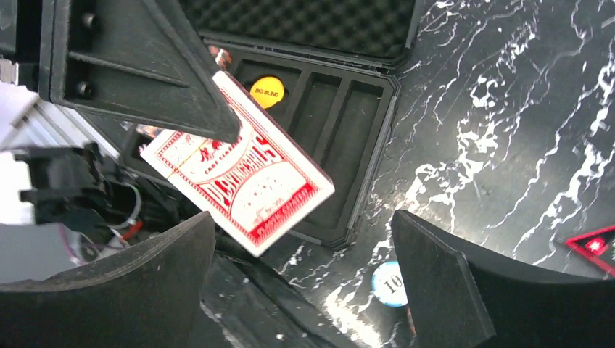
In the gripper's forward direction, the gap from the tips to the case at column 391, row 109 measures 7.9 inches.
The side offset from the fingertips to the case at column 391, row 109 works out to 3.8 inches right.
